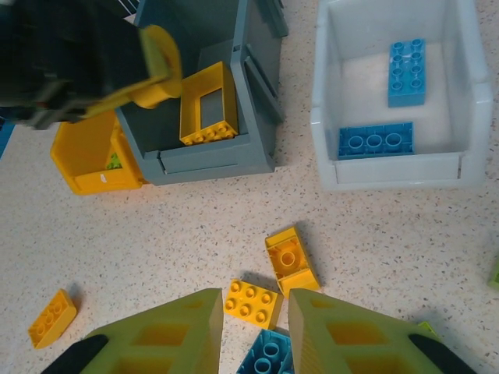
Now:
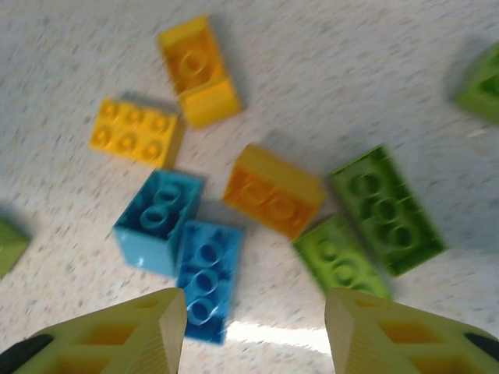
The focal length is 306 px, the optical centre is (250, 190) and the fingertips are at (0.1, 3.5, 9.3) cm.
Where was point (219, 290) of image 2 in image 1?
out of view
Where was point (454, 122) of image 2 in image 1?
[493, 300]
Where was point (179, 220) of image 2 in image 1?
[280, 370]
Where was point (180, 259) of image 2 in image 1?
out of view
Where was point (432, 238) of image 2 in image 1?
out of view
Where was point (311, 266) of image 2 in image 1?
out of view
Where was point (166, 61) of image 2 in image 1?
[270, 257]
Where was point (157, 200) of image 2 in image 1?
[264, 353]
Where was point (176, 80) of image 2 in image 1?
[276, 271]
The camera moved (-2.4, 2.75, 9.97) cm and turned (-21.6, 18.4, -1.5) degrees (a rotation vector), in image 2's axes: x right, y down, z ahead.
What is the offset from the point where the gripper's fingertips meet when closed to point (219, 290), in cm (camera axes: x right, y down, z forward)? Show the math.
In image 1: out of view, so can't triangulate
Estimated depth ≈ 16.6 cm
Right of the camera = (x - centre x) · depth / focal length = (219 - 250) · 16.6 / 306 = -1.7 cm
Down from the camera = (y - centre y) · depth / focal length = (290 - 190) · 16.6 / 306 = 5.4 cm
Offset = (right, down, depth) - fingertips = (-1.7, 5.4, 16.6) - (0.1, 3.5, 9.3) = (-1.8, 1.9, 7.3) cm
If I closed now, would that point be between the fingertips? no
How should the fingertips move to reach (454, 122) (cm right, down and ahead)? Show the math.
In image 1: (493, 300)
Lens distortion: small
With the camera's turn undone = (493, 300) rotated by (21.6, -18.4, 1.5) degrees = (352, 176)
Disparity in x = 352 - 454 = -102 px
Pixels from centre = 352 - 250 = 102 px
Depth = (focal length · move right - pixels from centre · move ahead) / disparity = (306 · (-2.4) - 102 · 9.97) / (-102) = (-734.4 - 1016.94) / (-102) = -1751.34 / (-102) = 17.2 cm
Right of the camera = (x - centre x) · depth / focal length = (454 - 250) · 17.2 / 306 = 11.5 cm
Down from the camera = (y - centre y) · depth / focal length = (122 - 190) · 17.2 / 306 = -3.8 cm
Offset = (right, down, depth) - fingertips = (11.5, -3.8, 17.2) - (0.1, 3.5, 9.3) = (11.4, -7.3, 7.9) cm
If I closed now, would that point be between the fingertips? no
